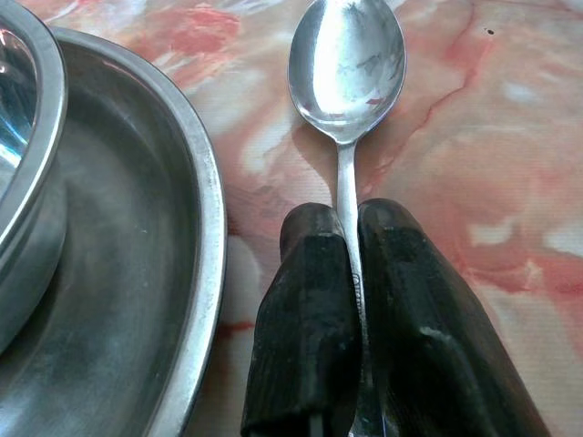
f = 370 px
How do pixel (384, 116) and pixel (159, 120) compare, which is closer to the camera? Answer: pixel (159, 120)
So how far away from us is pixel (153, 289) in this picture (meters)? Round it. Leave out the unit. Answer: 0.10
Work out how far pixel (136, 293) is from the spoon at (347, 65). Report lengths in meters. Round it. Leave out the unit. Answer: 0.11
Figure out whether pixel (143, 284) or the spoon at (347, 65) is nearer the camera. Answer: pixel (143, 284)
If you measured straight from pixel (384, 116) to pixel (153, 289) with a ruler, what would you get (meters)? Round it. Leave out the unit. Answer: 0.10
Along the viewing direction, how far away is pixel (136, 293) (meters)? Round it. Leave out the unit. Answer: 0.10
